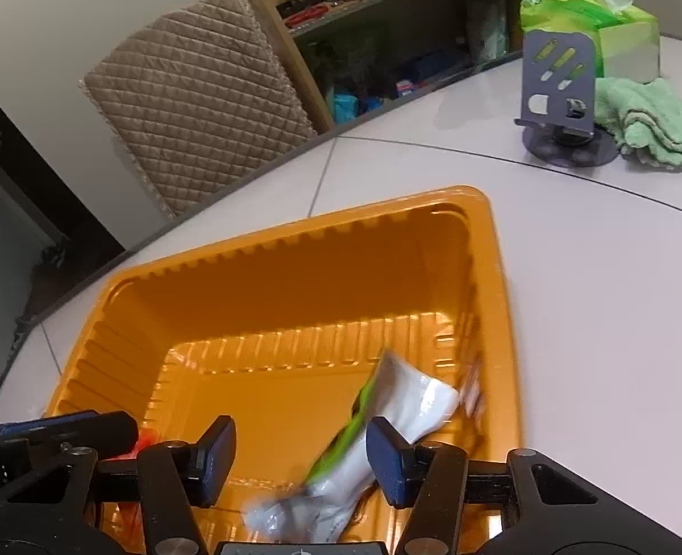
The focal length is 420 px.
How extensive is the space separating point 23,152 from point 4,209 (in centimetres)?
42.0

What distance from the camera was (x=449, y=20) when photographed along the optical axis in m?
1.101

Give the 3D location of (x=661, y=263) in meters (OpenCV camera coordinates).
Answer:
(0.202, -0.015, 0.211)

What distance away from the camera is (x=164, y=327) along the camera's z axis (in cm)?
30.8

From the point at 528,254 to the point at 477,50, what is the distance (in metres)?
1.021

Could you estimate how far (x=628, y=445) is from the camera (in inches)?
6.23

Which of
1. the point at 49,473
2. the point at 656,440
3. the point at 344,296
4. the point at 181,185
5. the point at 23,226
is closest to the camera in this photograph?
the point at 49,473

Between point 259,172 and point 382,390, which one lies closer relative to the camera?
point 382,390

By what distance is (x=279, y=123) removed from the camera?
0.979m

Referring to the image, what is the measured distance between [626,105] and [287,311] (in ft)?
0.991

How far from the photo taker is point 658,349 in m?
0.181

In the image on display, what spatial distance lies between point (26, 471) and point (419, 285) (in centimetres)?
21.1

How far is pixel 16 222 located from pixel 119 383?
2.992 metres

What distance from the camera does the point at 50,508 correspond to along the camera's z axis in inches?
2.07

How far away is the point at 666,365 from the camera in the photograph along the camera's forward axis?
17.3cm

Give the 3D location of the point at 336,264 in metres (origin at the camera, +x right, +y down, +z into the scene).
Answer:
(-0.002, -0.007, 0.245)

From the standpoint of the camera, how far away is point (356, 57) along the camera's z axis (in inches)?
44.07

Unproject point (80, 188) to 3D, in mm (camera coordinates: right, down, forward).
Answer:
(-817, -308, 1153)

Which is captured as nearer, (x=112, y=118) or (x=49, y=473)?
(x=49, y=473)

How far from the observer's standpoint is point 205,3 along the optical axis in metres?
0.776

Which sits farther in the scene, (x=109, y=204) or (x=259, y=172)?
(x=109, y=204)

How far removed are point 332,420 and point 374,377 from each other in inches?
1.97

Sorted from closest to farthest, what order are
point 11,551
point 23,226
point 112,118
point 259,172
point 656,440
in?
point 11,551 < point 656,440 < point 259,172 < point 112,118 < point 23,226
